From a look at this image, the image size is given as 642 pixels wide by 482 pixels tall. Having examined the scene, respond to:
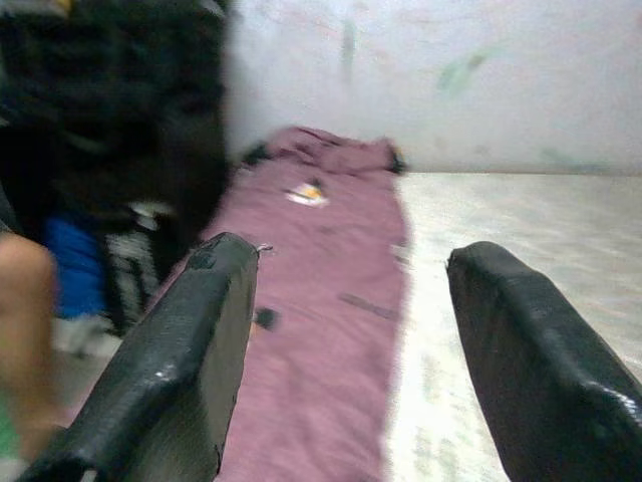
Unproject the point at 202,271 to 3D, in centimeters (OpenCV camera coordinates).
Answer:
(-2.1, 0.7, 7.4)

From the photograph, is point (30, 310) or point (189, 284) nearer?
point (189, 284)

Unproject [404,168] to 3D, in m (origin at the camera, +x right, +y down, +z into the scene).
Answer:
(0.251, -0.199, 1.202)

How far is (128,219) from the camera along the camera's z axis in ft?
3.468

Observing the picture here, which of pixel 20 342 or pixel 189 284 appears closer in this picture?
pixel 189 284

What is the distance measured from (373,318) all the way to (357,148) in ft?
2.132

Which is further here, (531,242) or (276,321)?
(531,242)

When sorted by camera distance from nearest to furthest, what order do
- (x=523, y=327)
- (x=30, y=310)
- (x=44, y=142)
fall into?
1. (x=523, y=327)
2. (x=30, y=310)
3. (x=44, y=142)

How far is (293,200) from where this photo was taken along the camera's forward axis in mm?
965

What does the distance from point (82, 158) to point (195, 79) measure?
0.327 metres

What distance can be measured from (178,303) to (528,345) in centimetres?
5.7

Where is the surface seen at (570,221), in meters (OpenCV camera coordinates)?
(0.556, -0.032, 0.900)

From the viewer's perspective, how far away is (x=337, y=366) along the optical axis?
1.776ft

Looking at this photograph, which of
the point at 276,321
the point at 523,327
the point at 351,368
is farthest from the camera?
the point at 276,321

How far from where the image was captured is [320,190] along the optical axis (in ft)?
3.285

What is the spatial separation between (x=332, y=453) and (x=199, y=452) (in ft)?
1.342

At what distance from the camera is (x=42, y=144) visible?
953 millimetres

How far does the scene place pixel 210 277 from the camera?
0.237 ft

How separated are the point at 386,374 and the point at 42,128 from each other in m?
0.923

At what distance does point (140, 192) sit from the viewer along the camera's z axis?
3.331ft

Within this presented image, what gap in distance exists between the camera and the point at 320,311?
642mm

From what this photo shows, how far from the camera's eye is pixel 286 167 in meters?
1.130

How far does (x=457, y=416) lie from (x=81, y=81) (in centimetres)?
95.2
